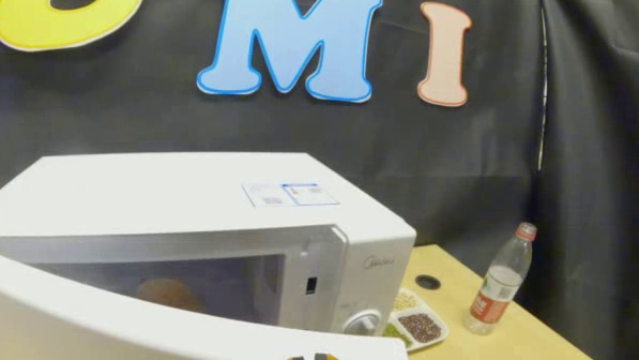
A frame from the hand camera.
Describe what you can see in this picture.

A white microwave with its door ajar sits on a light wooden table beside a divided tray of small dry foods and a bottle with a red cap, with colourful cut-out letters on a black backdrop behind.

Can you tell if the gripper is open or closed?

No, too little of the gripper is in view to tell whether it is open or closed.

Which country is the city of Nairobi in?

Nairobi is in Kenya.

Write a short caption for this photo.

A white microwave on a table in front of a black curtain with colourful letters.

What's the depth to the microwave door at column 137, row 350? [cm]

12.2

